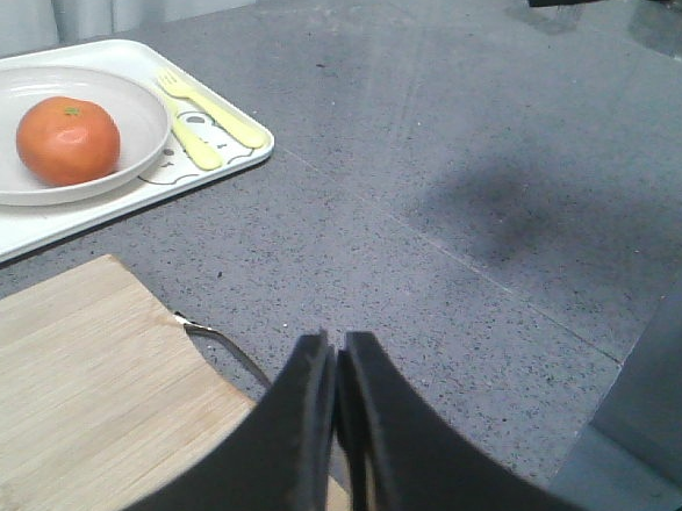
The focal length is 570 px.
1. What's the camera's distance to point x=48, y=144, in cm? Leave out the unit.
40.3
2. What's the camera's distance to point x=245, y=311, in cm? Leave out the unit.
38.3
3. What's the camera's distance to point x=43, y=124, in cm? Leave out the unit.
40.6
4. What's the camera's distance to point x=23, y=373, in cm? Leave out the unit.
30.9
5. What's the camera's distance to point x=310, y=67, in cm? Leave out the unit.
68.4
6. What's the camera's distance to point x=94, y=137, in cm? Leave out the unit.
41.7
